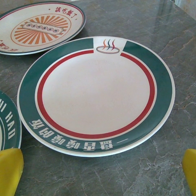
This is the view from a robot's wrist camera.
L/R offset to the teal-and-red banded plate at (96,93) from the tips, in mm?
left: 8mm
How far back from the lens is the teal-and-red banded plate at (96,93)?
(A) 194mm
(B) 414mm
(C) 885mm
(D) 91mm
(A)
